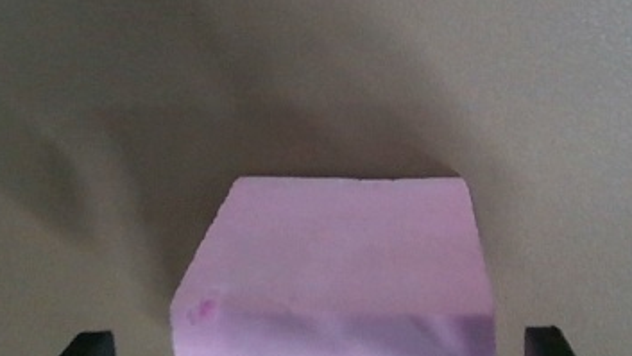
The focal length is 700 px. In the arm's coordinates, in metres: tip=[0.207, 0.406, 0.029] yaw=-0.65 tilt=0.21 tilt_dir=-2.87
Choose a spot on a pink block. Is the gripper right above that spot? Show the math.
Pink block: at (333, 315)
Where the gripper would land: (321, 337)
Gap right in the image: about 0.008 m
Gap up in the image: about 0.025 m
Image right, in the arm's axes = (cos(yaw), sin(yaw)) = (cos(-0.65), sin(-0.65)) = (0.796, -0.605)
Image up, in the arm's axes = (-sin(yaw), cos(yaw)) = (0.605, 0.796)
Move = gap right * image right + gap up * image up = 0.008 * (0.796, -0.605) + 0.025 * (0.605, 0.796) = (0.021, 0.015) m
Goal = tip + move = (0.207, 0.406) + (0.021, 0.015) = (0.228, 0.421) m
Distance to move = sqrt(0.021^2 + 0.015^2) = 0.026 m
Lined up (within 0.02 m)? 0.026 >= 0.02, so no
